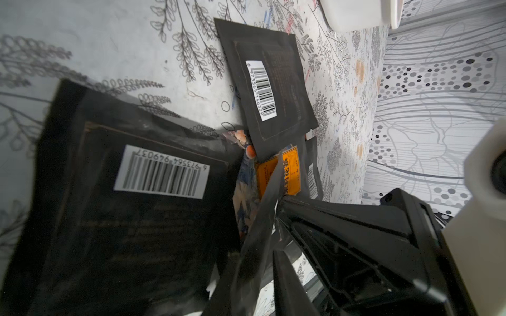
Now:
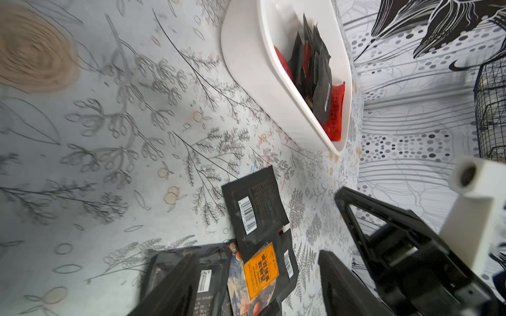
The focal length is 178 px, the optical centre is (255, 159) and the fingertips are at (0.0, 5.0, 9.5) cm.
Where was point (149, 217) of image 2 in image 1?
out of view
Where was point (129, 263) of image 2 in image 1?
out of view
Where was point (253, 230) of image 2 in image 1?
[271, 118]
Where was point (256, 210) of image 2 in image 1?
[275, 88]
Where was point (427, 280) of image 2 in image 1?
out of view
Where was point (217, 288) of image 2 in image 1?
[218, 197]
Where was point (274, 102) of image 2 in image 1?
out of view
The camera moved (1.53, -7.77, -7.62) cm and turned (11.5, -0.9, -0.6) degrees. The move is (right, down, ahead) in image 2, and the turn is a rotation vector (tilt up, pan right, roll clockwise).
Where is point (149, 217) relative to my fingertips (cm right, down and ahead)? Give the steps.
In image 1: out of view, so can't triangulate
Depth by eye ≈ 13.2 cm
Right of the camera ≈ -7.9 cm
Down from the camera ≈ 4.0 cm
Offset = (right, down, depth) − fingertips = (-7.9, 4.0, 13.2) − (0.0, 5.0, 9.5) = (-7.9, -1.0, 3.7) cm
Between the fingers? no
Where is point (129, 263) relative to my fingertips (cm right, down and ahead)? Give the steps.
In image 1: out of view, so can't triangulate
Depth by eye ≈ 12.2 cm
Right of the camera ≈ -8.7 cm
Down from the camera ≈ 6.7 cm
Offset = (right, down, depth) − fingertips = (-8.7, 6.7, 12.2) − (0.0, 5.0, 9.5) = (-8.7, 1.7, 2.7) cm
Between the fingers? no
